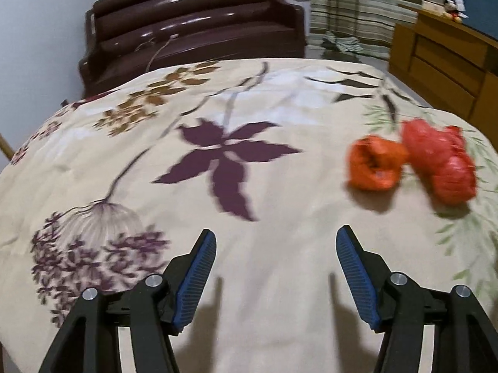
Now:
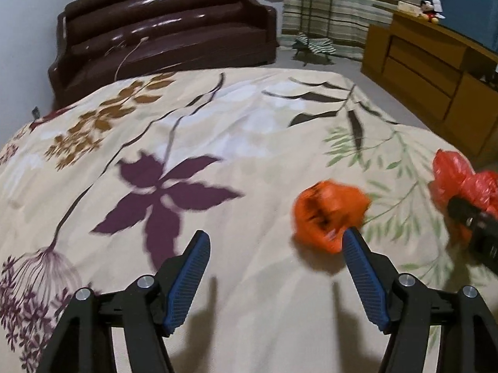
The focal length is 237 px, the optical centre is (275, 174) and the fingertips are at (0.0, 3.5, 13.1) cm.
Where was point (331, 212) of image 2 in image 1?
[380, 155]
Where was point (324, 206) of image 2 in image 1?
[374, 150]
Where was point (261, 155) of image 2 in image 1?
[311, 123]
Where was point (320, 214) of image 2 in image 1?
[370, 159]
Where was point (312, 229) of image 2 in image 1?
[363, 171]
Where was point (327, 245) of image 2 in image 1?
[378, 183]
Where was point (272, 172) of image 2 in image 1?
[323, 136]
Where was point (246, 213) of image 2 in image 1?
[303, 165]
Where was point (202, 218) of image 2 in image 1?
[265, 168]
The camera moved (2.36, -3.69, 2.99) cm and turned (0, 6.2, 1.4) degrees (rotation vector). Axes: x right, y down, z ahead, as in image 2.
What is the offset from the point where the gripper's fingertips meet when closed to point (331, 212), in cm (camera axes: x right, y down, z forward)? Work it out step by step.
Match in image 1: (380, 155)
Lens distortion: small
Corrected for the turn = (380, 155) rotated by (0, -6.2, -1.4) degrees = (350, 154)
Disparity in y = 154 - 212 = -58 px
Pixels from centre = 154 - 174 = -20 px
Depth = (focal length · move down - pixels from centre · move ahead) / disparity = (237 · (-3.69) - (-20) · 2.99) / (-58) = (-874.53 - (-59.8)) / (-58) = -814.73 / (-58) = 14.0 cm
Right of the camera = (x - centre x) · depth / focal length = (331 - 275) · 14.0 / 237 = 3.3 cm
Down from the camera = (y - centre y) · depth / focal length = (212 - 174) · 14.0 / 237 = 2.2 cm
Offset = (right, down, depth) - fingertips = (3.3, 2.2, 14.0) - (0.0, 3.5, 13.1) = (3.3, -1.3, 0.9) cm
If I closed now, would that point be between the fingertips? maybe
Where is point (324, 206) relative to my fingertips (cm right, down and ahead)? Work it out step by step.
Match in image 1: (374, 150)
Lens distortion: small
Corrected for the turn = (374, 150) rotated by (0, -6.2, -1.4) degrees = (344, 149)
Disparity in y = 149 - 206 = -57 px
Pixels from centre = 149 - 174 = -25 px
Depth = (focal length · move down - pixels from centre · move ahead) / disparity = (237 · (-3.69) - (-25) · 2.99) / (-57) = (-874.53 - (-74.75)) / (-57) = -799.78 / (-57) = 14.0 cm
Right of the camera = (x - centre x) · depth / focal length = (324 - 275) · 14.0 / 237 = 2.9 cm
Down from the camera = (y - centre y) · depth / focal length = (206 - 174) · 14.0 / 237 = 1.9 cm
Offset = (right, down, depth) - fingertips = (2.9, 1.9, 14.0) - (0.0, 3.5, 13.1) = (2.9, -1.6, 0.9) cm
If I closed now, would that point be between the fingertips? maybe
